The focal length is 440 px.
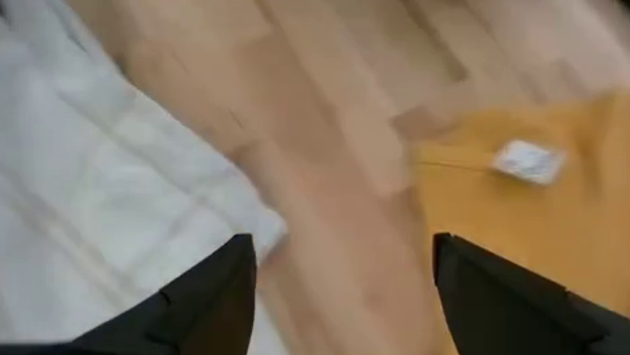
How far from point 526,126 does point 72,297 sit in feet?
1.077

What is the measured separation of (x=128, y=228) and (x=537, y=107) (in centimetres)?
32.1

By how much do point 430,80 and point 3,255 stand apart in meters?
0.327

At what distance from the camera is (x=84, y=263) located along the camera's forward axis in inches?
10.48

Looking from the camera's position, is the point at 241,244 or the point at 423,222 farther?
the point at 423,222

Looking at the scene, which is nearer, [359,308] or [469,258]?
[469,258]

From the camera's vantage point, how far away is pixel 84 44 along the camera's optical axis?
0.323 metres

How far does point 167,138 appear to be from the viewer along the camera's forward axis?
12.03 inches

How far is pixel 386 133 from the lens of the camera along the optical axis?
13.07 inches

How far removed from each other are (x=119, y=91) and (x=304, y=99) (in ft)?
0.443

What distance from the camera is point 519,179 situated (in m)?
0.311

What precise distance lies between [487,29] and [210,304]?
1.277 ft

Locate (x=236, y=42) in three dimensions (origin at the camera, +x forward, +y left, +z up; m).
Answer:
(0.343, 0.062, 0.106)

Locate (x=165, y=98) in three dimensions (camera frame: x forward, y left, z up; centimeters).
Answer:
(31.7, 10.9, 5.8)

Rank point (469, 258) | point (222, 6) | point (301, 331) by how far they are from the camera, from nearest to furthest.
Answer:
1. point (469, 258)
2. point (301, 331)
3. point (222, 6)

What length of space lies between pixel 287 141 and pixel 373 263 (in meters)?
0.106

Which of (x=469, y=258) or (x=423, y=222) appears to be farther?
(x=423, y=222)

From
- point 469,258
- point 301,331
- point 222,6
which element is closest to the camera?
point 469,258

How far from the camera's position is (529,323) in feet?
0.227

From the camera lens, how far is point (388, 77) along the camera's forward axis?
0.352 m

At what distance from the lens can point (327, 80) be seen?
0.342 m

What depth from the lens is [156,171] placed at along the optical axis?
0.295 metres

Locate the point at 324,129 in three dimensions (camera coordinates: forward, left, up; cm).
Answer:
(32.6, -0.7, 3.6)
